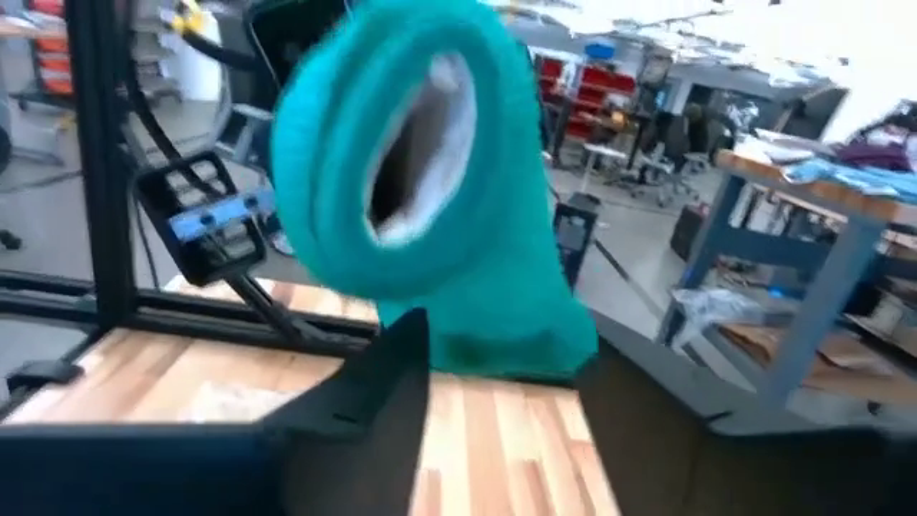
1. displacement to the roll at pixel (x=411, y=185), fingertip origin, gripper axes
left: 1.8 cm, up: 4.0 cm and back: 2.0 cm
